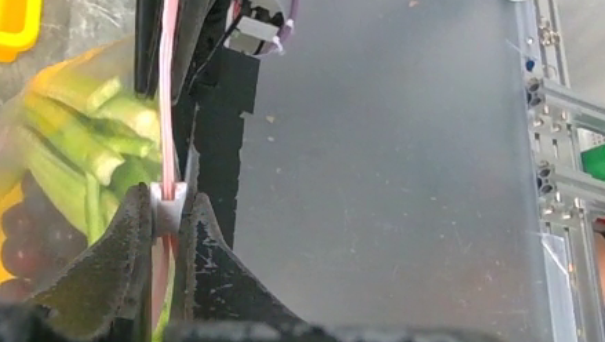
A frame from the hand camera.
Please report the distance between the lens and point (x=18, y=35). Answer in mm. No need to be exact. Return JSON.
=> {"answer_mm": 446}
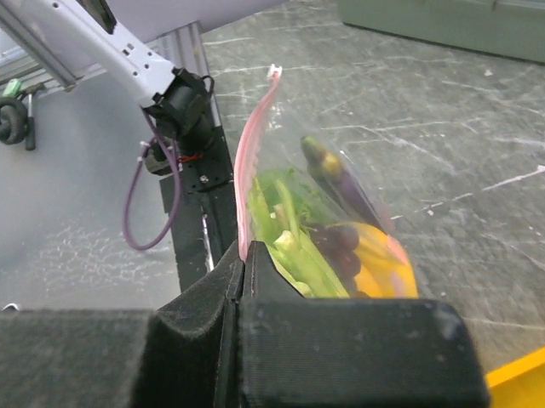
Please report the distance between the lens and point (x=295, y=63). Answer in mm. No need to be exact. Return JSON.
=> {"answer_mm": 675}
